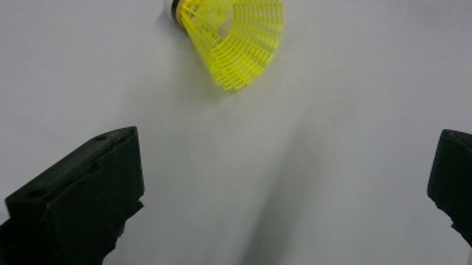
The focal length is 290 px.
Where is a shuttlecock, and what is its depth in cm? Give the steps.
Pixel: (233, 32)
Edges: (192, 40), (280, 38)
Size in pixels = √((280 - 192)² + (40 - 38)²) = 88 px
Real size ≈ 6.0 cm
Distance = focal length · real size / size in pixels = 290 · 6.0 / 88 = 19.8 cm
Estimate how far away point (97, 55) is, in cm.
20.3
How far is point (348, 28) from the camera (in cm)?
22.8
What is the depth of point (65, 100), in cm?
19.0
